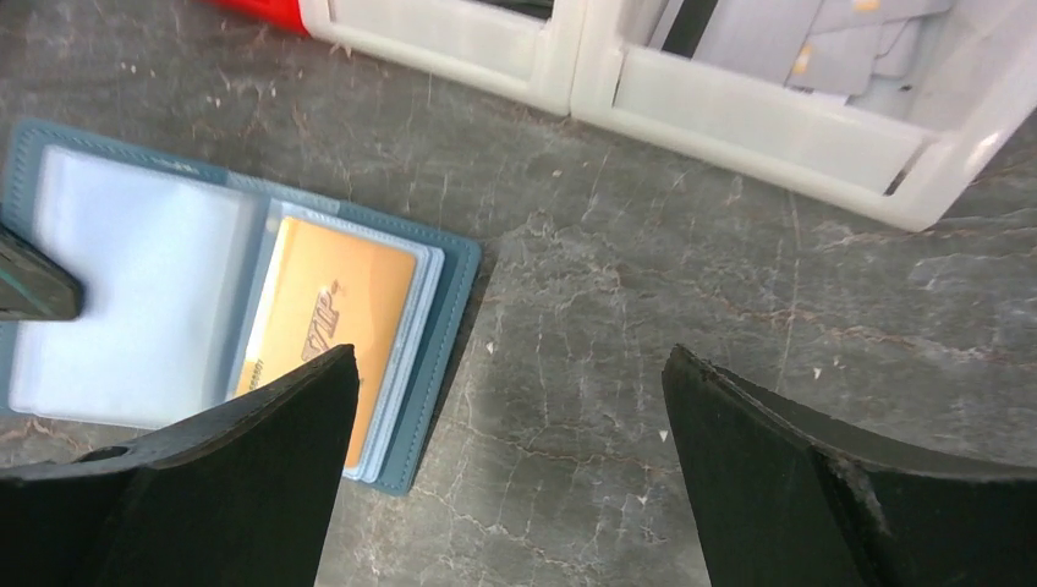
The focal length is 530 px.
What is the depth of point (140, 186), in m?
0.177
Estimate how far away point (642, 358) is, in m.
0.196
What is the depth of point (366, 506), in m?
0.208
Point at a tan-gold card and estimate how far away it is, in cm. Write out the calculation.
Location: (336, 286)
Edges: (255, 324), (388, 362)
Span in the image = sqrt((388 - 255)^2 + (362 - 324)^2) = 138 px
Real span: about 5.0 cm
Depth = focal length * real span / span in the image = 530 * 5.0 / 138 = 19.2 cm
